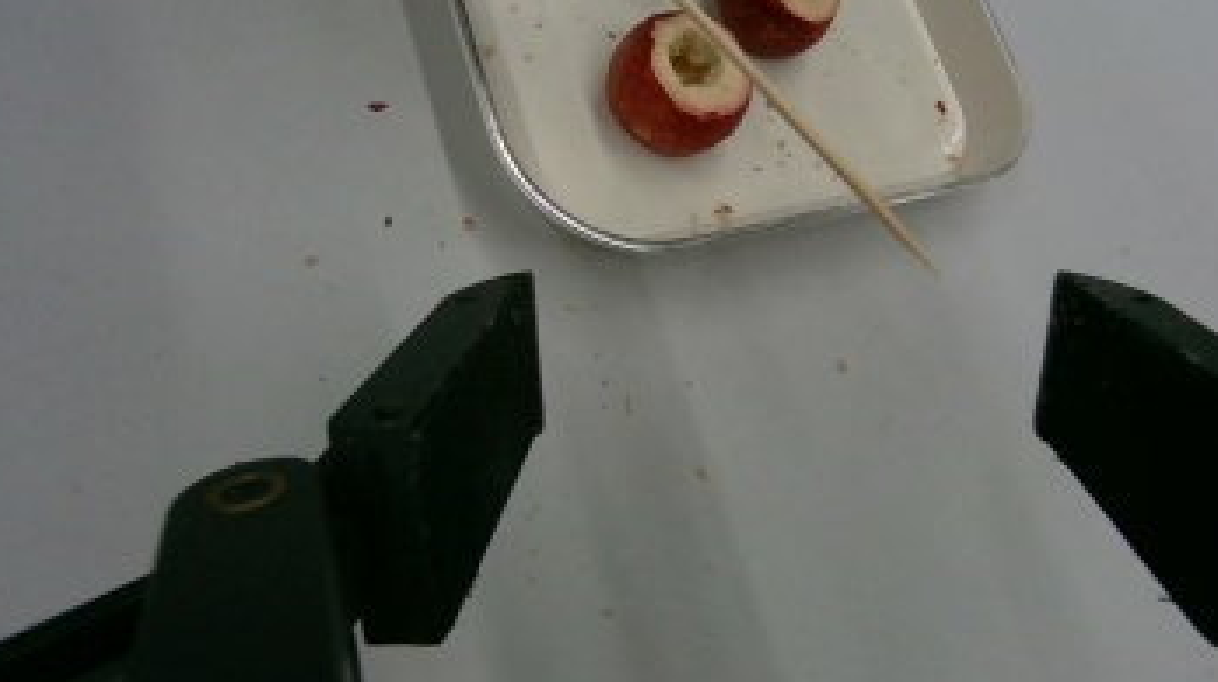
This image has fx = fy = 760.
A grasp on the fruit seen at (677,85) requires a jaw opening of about 2.8 cm.
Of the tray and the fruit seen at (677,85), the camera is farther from the tray.
